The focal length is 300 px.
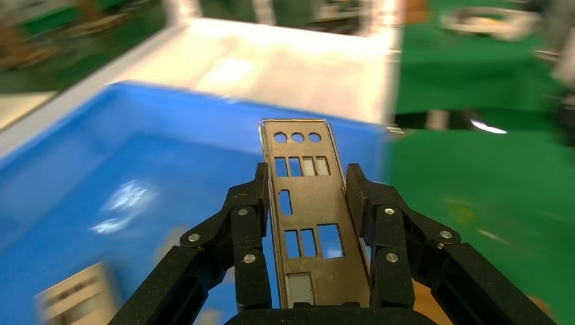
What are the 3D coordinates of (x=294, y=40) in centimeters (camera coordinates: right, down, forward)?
(1.2, -24.0, 56.4)

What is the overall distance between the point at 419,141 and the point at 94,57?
221.9 centimetres

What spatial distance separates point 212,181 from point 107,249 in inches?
4.73

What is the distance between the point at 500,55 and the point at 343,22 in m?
0.833

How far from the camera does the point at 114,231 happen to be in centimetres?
29.0

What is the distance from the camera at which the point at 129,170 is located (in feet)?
1.131

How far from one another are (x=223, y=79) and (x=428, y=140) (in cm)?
54.3

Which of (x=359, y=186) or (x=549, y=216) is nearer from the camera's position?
(x=359, y=186)

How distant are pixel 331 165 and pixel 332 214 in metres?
0.033

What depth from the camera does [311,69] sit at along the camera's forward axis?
0.507 m

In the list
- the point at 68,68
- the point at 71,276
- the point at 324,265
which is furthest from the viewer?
the point at 68,68

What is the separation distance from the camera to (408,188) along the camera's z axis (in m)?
0.654

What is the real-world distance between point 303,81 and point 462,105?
0.934 metres

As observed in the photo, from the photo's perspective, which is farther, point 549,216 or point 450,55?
point 450,55

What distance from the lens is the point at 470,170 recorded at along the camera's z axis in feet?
2.181

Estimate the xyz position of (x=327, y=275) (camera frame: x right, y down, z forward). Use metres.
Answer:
(0.018, 0.051, 0.136)

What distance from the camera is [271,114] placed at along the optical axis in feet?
1.050

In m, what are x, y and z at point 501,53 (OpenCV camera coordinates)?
(0.736, -0.389, 1.008)

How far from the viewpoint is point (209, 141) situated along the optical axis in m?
0.375

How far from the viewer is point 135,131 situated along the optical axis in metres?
0.391

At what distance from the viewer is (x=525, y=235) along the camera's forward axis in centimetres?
53.6

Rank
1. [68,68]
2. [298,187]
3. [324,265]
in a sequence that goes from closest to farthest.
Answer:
[324,265]
[298,187]
[68,68]

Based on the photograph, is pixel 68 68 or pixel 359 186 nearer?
pixel 359 186
